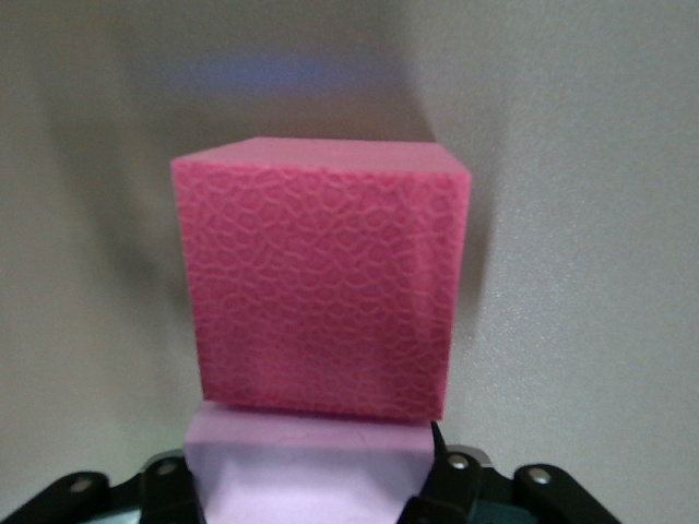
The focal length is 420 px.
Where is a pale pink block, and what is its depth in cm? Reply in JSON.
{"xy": [265, 468], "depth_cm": 10.1}
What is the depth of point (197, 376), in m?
0.181
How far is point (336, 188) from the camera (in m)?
0.081
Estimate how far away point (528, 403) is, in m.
0.165
